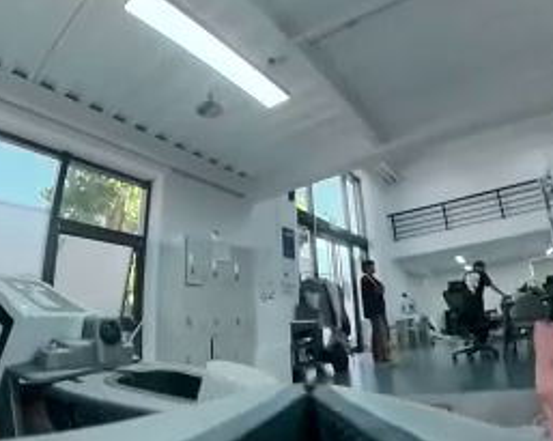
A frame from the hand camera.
Input: Of pixel (x=412, y=196) and pixel (x=93, y=100), which lies nearer to the camera?
Output: pixel (x=93, y=100)
Input: Which has the larger distance to the camera, pixel (x=54, y=69) or pixel (x=478, y=317)?
Output: pixel (x=478, y=317)
Input: What's the depth to pixel (x=360, y=29) in feet?
Output: 6.8 feet
